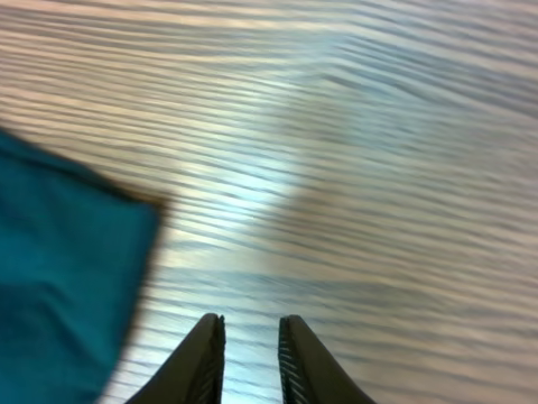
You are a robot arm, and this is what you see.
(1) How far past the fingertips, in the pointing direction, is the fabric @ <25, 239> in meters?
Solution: 0.091
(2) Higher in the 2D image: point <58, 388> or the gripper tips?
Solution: the gripper tips
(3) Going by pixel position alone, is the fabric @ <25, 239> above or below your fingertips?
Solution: above
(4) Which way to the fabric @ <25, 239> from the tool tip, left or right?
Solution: left
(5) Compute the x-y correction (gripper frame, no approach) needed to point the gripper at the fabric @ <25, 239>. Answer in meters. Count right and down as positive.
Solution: -0.119, 0.026
